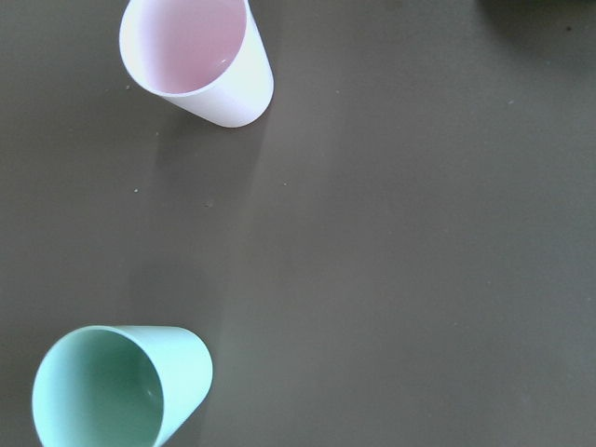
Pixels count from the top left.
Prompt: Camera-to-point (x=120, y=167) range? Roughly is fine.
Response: Roughly 13 inches

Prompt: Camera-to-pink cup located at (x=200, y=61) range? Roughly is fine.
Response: Roughly 12 inches

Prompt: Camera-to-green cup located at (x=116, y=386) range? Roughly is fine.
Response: Roughly 11 inches

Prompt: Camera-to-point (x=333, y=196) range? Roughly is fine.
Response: Roughly 11 inches

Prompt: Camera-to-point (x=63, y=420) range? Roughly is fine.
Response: Roughly 9 inches

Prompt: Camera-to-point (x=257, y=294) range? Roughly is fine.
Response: Roughly 11 inches

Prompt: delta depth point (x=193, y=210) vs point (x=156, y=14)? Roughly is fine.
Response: Roughly 2 inches

